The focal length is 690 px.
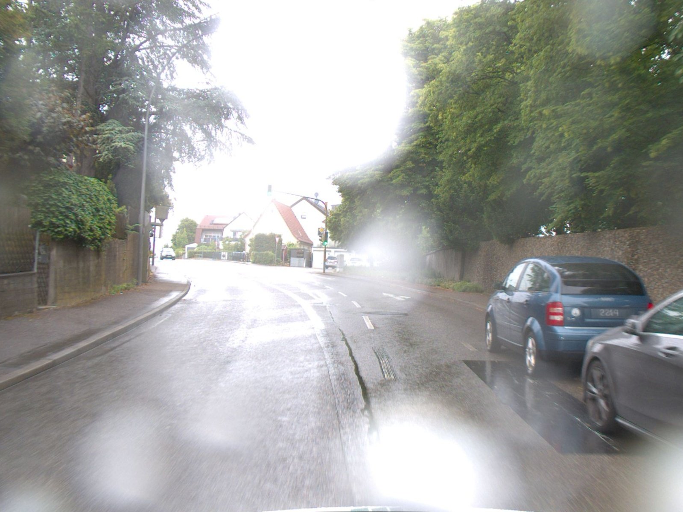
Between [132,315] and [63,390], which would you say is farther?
[132,315]

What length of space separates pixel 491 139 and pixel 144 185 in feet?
55.0

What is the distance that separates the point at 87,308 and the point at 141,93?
12.7 metres

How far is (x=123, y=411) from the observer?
6.87 m

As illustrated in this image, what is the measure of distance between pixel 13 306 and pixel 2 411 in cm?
718

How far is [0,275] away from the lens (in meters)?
13.2

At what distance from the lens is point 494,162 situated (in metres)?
24.5

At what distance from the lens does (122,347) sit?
37.7 feet

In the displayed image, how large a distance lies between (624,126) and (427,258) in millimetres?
42003

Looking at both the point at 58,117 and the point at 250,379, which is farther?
the point at 58,117

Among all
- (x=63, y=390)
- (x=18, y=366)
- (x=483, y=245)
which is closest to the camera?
(x=63, y=390)

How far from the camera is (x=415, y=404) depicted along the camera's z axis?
7.05m

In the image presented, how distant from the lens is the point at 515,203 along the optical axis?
2584cm

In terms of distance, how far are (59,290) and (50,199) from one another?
198cm

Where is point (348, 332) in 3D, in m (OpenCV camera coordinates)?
(0.14, 1.42, 13.45)

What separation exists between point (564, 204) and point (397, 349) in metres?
9.09

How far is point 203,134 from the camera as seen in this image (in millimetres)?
30217

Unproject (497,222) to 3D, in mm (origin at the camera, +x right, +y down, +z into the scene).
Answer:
(6015, -1221, 26395)

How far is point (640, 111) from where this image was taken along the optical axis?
12905 mm

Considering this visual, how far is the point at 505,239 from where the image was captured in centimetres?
2679

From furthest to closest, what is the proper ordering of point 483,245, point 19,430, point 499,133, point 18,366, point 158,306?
1. point 483,245
2. point 499,133
3. point 158,306
4. point 18,366
5. point 19,430

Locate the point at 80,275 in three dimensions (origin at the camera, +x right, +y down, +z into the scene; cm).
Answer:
(-657, 46, 1764)

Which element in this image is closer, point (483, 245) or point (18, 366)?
point (18, 366)
